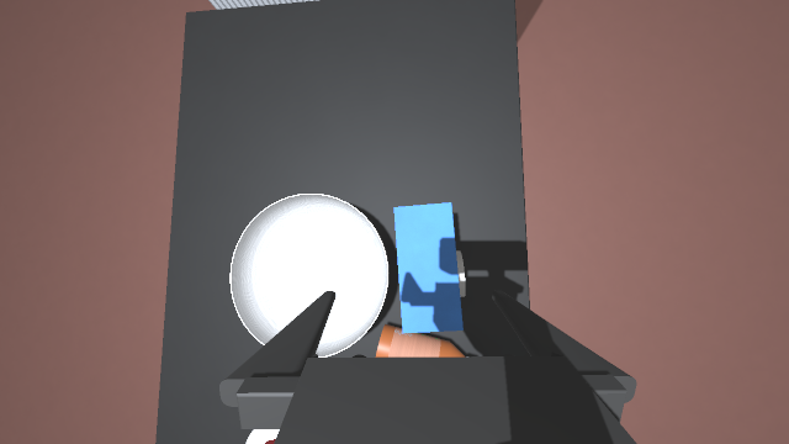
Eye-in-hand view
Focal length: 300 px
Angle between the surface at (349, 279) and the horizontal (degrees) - 0°
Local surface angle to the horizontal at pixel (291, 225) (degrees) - 47°
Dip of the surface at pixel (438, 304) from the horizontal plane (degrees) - 0°
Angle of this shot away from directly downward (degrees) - 8°
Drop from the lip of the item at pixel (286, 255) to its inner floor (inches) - 3 inches
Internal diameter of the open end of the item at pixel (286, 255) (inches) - 8 inches
